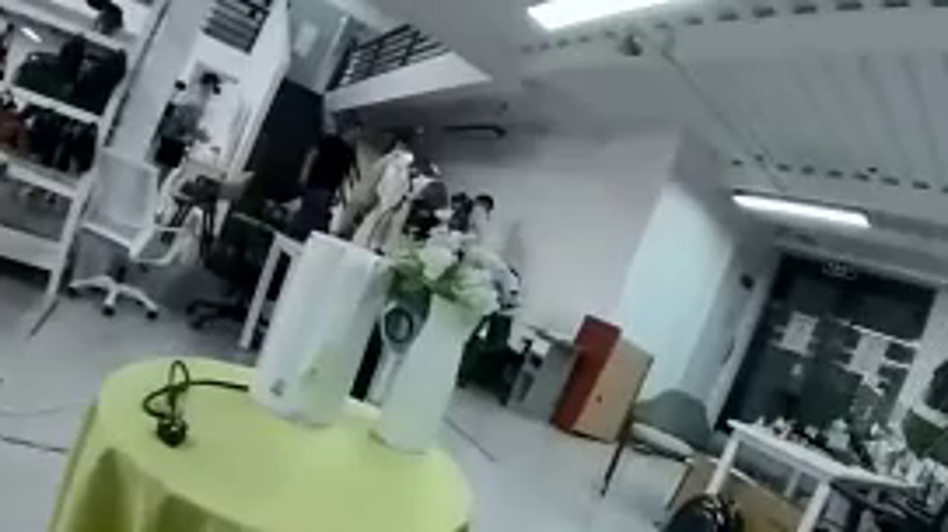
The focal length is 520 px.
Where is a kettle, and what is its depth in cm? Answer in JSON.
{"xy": [320, 327], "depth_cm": 66.2}
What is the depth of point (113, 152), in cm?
243.8
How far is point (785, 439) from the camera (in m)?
2.413
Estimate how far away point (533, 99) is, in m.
4.719
